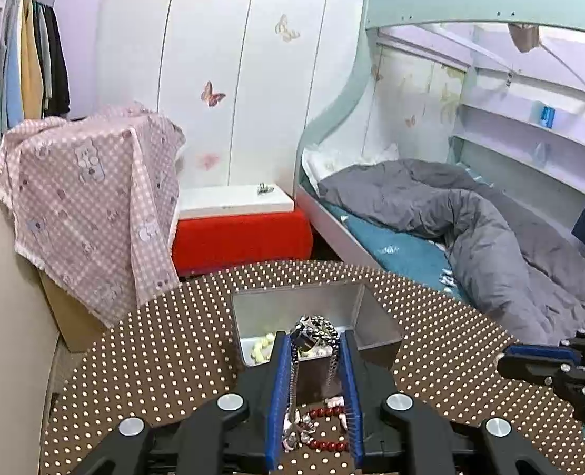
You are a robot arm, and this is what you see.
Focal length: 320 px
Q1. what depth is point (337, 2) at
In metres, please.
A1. About 1.42 meters

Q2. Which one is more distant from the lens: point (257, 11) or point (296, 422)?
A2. Point (257, 11)

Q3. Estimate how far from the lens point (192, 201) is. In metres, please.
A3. About 1.50 meters

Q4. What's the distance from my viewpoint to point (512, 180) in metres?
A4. About 1.66 meters

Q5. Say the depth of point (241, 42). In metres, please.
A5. About 1.40 meters

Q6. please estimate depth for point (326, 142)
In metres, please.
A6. About 1.79 meters

